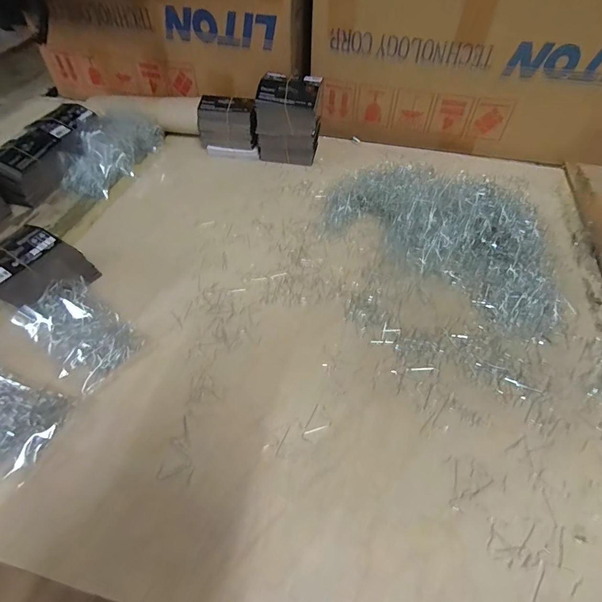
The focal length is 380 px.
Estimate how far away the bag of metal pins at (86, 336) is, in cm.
45.8
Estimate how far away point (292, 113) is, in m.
0.652
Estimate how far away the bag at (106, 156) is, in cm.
70.5
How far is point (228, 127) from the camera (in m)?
0.696
